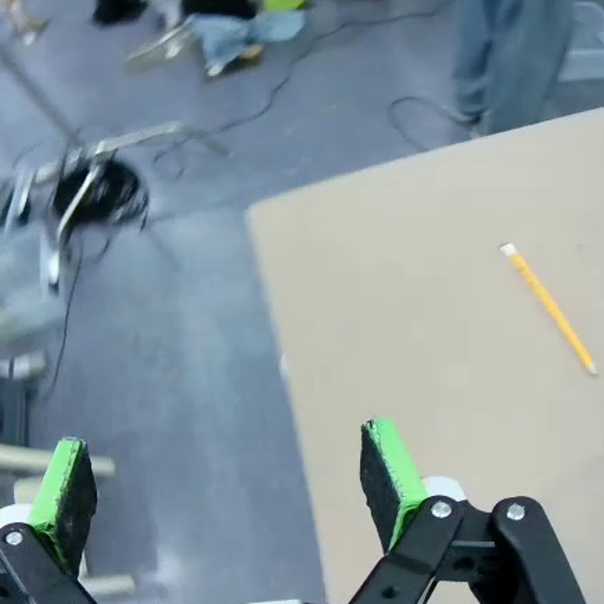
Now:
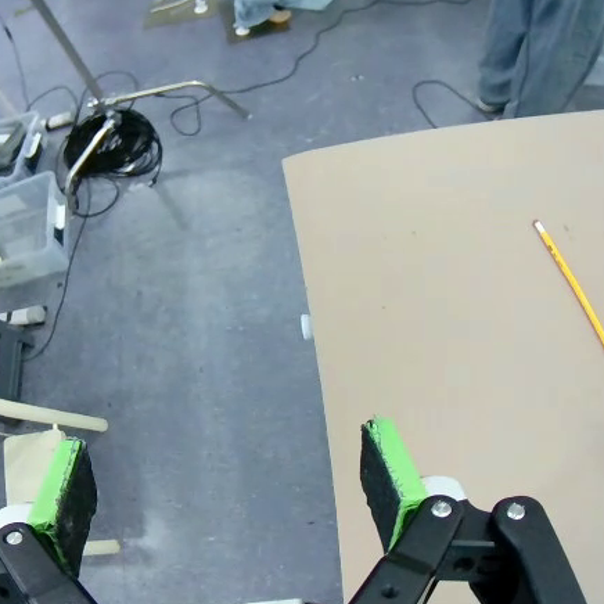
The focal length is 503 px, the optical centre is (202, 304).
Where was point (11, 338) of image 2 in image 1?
[15, 388]
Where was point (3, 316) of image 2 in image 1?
[5, 367]
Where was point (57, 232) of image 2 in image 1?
[52, 283]
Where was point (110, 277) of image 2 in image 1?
[106, 324]
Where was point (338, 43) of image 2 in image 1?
[312, 71]
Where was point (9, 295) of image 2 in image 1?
[10, 348]
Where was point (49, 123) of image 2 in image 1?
[35, 179]
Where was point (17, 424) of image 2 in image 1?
[26, 474]
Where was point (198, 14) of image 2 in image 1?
[170, 58]
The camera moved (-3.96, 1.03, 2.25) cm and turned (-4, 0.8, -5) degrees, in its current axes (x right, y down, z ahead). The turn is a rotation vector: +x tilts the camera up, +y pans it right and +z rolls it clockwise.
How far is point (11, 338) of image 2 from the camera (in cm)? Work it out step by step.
Same point in image 1: (15, 388)
Lens distortion: too large to triangulate
Depth ≈ 160.5 cm
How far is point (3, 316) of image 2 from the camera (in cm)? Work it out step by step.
Same point in image 1: (5, 367)
Lens distortion: too large to triangulate
Depth ≈ 176.4 cm
